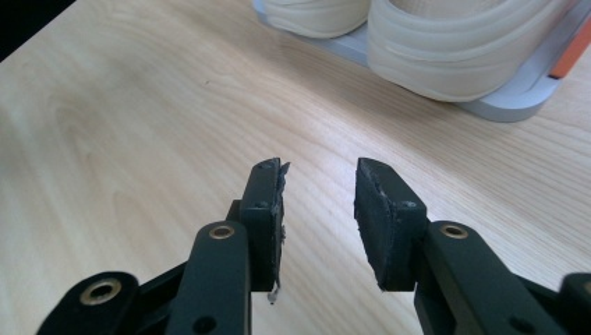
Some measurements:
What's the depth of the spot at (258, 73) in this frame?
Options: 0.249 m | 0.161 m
0.249 m
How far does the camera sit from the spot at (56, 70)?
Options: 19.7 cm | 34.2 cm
34.2 cm
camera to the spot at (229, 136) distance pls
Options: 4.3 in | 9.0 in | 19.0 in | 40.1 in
9.0 in
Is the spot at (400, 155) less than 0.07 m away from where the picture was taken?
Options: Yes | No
No
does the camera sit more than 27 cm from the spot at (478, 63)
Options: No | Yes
No
